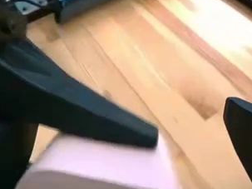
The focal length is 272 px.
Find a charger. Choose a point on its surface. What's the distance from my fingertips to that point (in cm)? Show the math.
Where the fingertips would meet: at (143, 111), depth ≈ 10.9 cm
Charger: at (101, 179), depth ≈ 5.8 cm
Ahead = object depth - fingertip depth = 5.8 - 10.9 = -5.1 cm
Right of the fingertips ≈ -1.4 cm
Down from the fingertips ≈ 0.6 cm
Total distance = sqrt(ahead^2 + right^2 + down^2) = sqrt((-5.1)^2 + (-1.4)^2 + 0.6^2) = 5.3 cm
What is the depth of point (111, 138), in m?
0.079
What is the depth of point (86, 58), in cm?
42.1
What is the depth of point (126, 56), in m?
0.414
